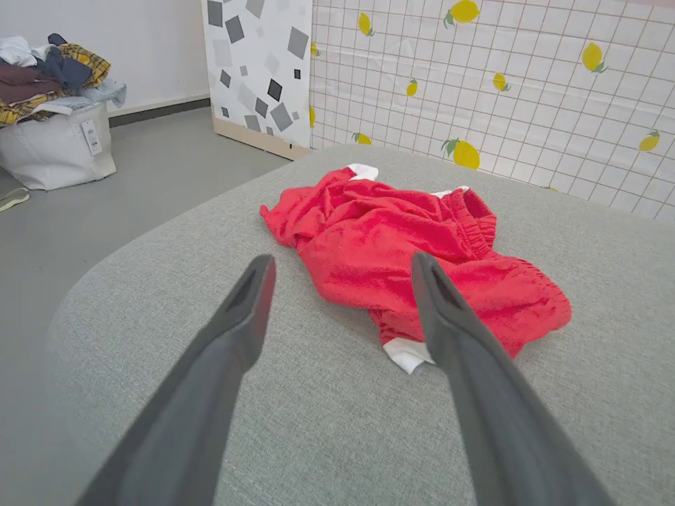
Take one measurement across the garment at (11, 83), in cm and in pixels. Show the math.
True span ~ 9.9 cm
Opposite edges: (9, 103), (13, 65)
Span in pixels = sqrt((13 - 9)**2 + (103 - 65)**2) = 38 px
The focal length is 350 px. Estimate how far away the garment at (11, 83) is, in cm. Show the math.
Depth = focal length * true span / span in pixels = 350 * 9.9 / 38 = 91.2 cm
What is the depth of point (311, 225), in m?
0.280
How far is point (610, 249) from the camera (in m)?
0.336
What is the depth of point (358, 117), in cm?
106.8
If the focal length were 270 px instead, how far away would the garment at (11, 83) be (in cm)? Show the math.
Depth = focal length * true span / span in pixels = 270 * 9.9 / 38 = 70.3 cm
